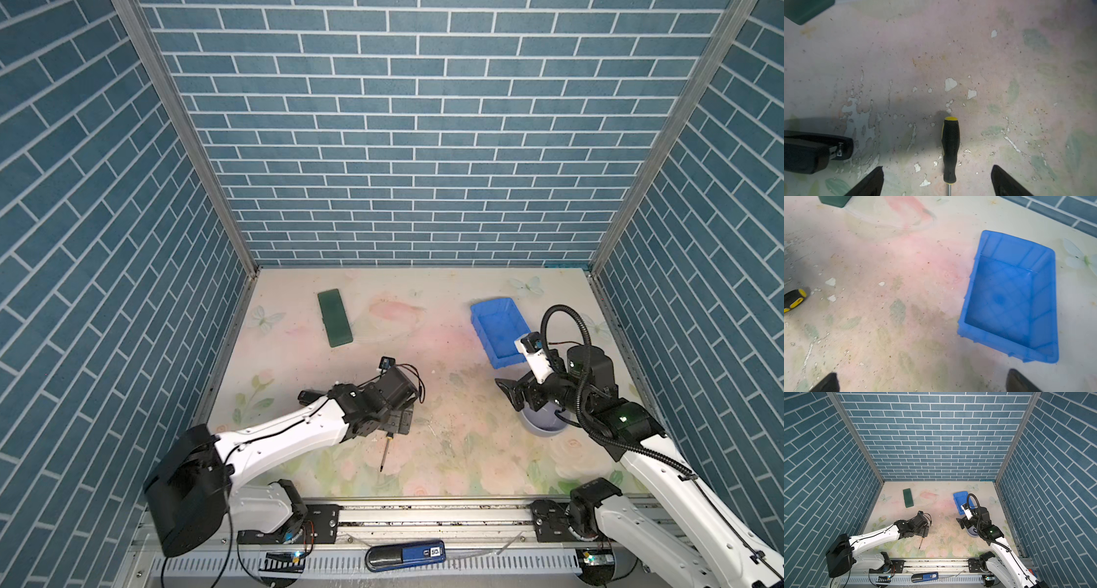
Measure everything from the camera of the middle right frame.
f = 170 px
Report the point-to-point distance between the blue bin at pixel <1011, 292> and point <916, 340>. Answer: 20.3 cm.
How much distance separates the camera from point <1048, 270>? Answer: 32.3 cm.
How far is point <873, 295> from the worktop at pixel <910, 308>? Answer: 7.3 cm.
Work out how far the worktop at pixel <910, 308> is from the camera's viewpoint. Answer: 31.2 cm.
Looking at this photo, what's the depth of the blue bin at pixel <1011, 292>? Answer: 35.2 cm.
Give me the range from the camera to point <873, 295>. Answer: 31.2 cm.
